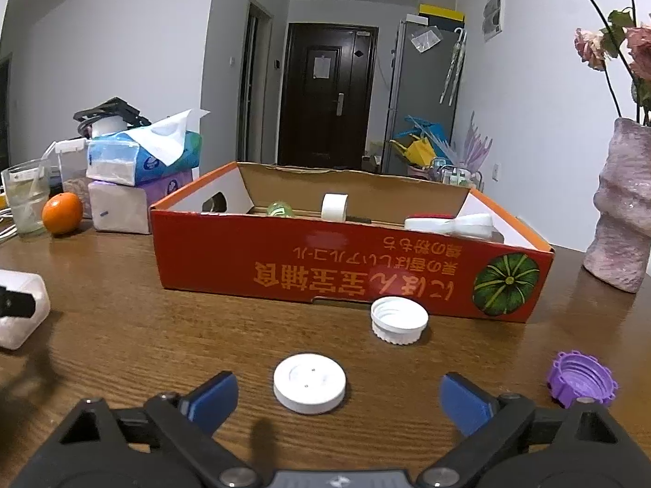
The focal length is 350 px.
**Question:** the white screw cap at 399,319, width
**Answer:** roughly 4.0 centimetres

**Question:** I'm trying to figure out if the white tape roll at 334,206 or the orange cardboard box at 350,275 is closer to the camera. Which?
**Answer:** the orange cardboard box

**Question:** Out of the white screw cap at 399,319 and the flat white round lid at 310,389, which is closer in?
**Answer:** the flat white round lid

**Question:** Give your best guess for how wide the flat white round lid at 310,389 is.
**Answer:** roughly 4.1 centimetres

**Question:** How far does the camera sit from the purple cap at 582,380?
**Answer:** roughly 19.2 centimetres

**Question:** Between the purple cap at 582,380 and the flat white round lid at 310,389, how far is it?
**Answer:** roughly 18.4 centimetres

